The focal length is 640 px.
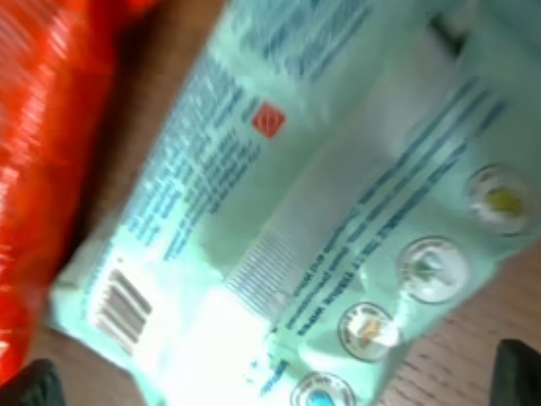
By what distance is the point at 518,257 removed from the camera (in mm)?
135

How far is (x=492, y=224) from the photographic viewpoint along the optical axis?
0.110 m

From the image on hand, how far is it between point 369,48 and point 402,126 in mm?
15

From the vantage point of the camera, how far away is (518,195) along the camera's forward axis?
108 mm

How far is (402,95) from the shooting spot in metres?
0.110

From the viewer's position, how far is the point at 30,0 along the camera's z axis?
0.119 meters

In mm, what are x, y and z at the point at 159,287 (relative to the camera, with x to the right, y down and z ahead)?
(-23, 17, 132)

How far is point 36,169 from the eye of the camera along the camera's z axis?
13.1 centimetres

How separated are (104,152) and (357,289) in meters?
0.075

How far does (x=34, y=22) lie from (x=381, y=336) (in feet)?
0.292

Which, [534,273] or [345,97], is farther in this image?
[534,273]

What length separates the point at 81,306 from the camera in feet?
0.487

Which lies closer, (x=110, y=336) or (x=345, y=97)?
(x=345, y=97)

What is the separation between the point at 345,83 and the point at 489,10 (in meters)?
0.027

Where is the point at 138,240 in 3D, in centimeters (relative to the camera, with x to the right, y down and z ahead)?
(-2.8, 0.8, 13.3)

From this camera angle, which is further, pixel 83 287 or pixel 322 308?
pixel 83 287

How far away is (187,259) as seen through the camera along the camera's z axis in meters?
0.127

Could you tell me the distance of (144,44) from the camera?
0.489 feet

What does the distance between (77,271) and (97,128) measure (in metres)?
0.036

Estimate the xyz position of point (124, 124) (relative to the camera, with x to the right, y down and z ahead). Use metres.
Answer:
(-0.036, -0.019, 0.155)
